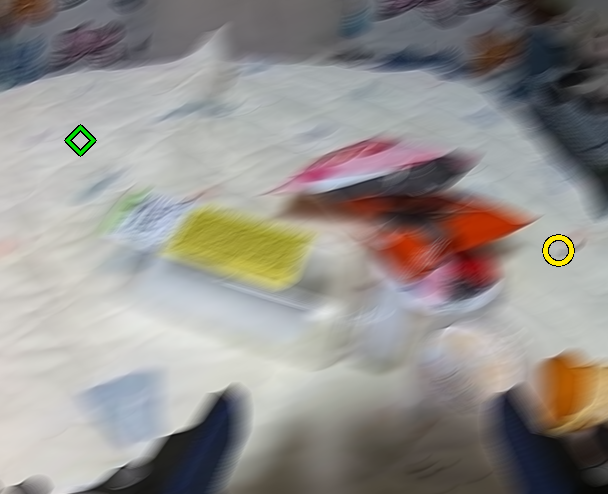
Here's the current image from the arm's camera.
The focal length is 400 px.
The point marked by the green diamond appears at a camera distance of 34.5 centimeters.
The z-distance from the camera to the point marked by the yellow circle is 27.5 centimeters.
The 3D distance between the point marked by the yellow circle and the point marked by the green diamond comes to 44.1 centimeters.
